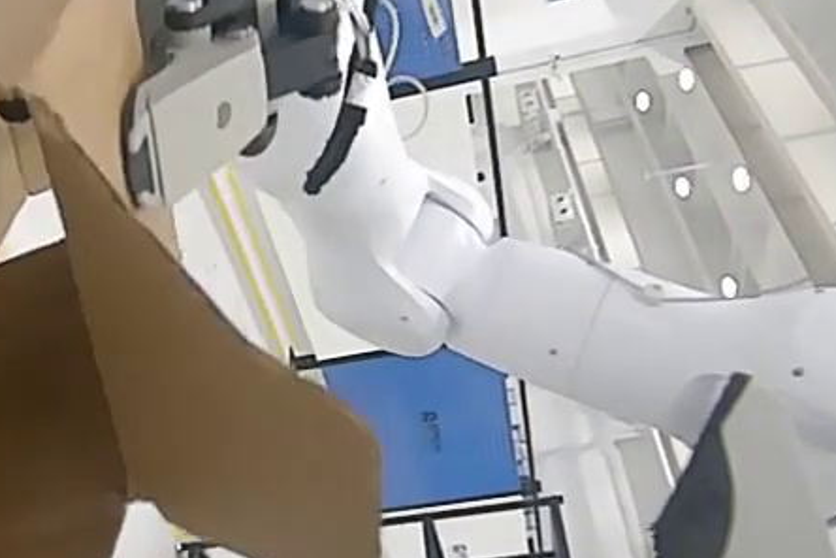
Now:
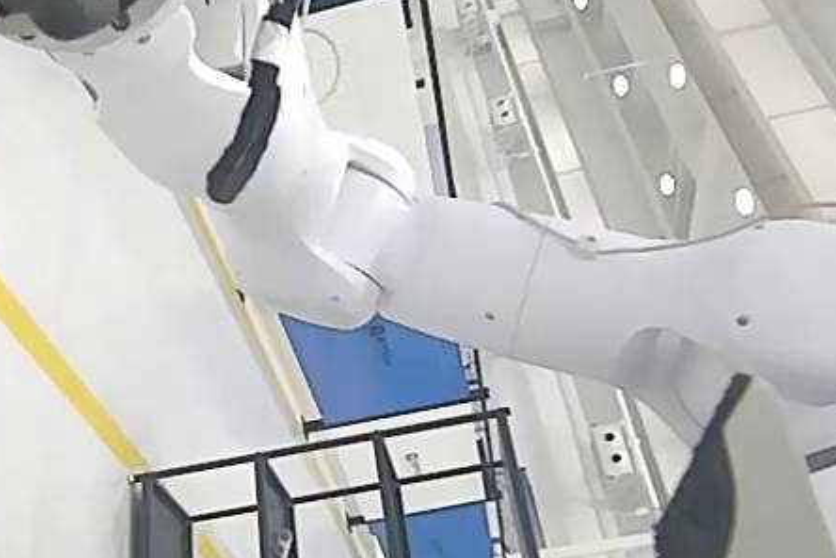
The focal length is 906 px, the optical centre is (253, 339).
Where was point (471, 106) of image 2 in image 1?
[531, 202]
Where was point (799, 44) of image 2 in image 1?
out of view
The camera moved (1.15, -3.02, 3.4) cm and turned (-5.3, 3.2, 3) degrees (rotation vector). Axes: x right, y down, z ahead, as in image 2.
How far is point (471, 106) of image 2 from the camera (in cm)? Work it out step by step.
In image 1: (531, 202)
Lens distortion: small
Corrected for the turn = (531, 202) rotated by (5.3, -3.2, -3) degrees = (472, 104)
Shift in y = 104 - 106 = -2 px, too small to triangulate
Estimated depth ≈ 586.8 cm
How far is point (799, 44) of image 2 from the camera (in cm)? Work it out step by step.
In image 1: out of view, so can't triangulate
Estimated depth ≈ 496.0 cm
